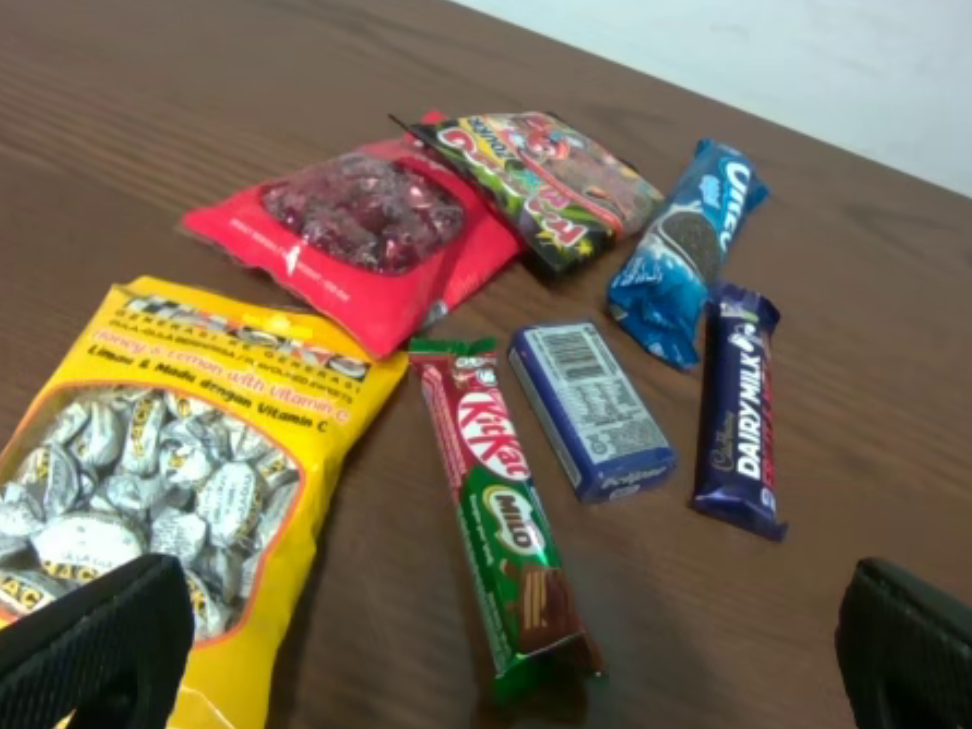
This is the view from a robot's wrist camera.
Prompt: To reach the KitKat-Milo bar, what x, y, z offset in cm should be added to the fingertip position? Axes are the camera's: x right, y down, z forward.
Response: (-0.2, 2.2, 14.7)

